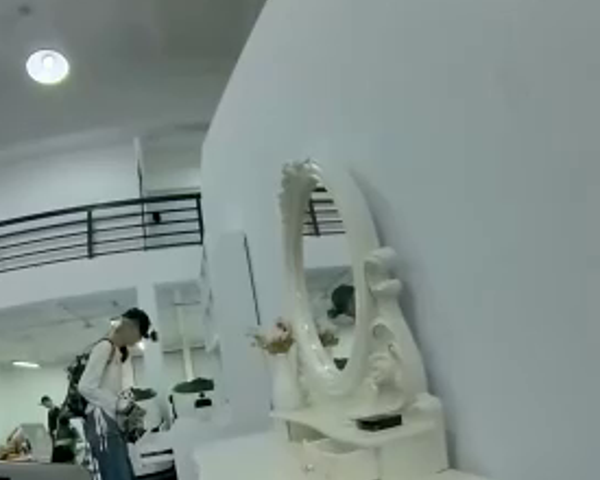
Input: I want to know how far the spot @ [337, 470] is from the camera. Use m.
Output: around 0.43 metres
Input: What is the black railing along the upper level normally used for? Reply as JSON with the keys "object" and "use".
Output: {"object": "railing", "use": "keeping people from falling off the edge"}
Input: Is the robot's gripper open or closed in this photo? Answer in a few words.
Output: No gripper is visible.
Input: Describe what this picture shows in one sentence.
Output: A tilted view of a bright indoor space shows an ornate white dressing table with an oval mirror against a pale wall, while a person wearing a dark cap and a backpack stands to the left below a balcony with a dark railing.
